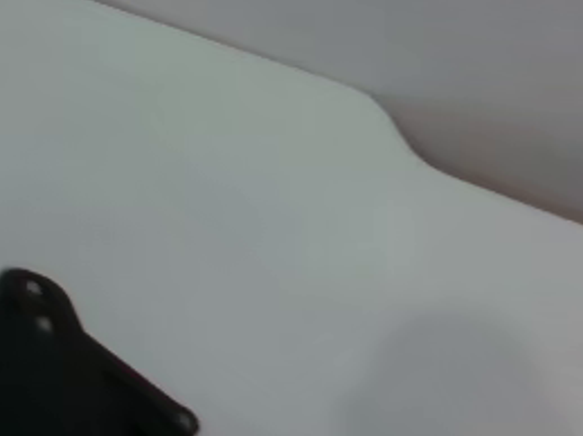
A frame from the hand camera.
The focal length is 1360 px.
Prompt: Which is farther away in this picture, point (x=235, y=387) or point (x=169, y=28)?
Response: point (x=169, y=28)

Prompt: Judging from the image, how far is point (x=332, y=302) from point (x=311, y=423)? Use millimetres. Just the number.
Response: 43

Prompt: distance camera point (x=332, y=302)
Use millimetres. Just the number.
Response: 467

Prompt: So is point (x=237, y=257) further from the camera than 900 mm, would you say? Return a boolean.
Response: false

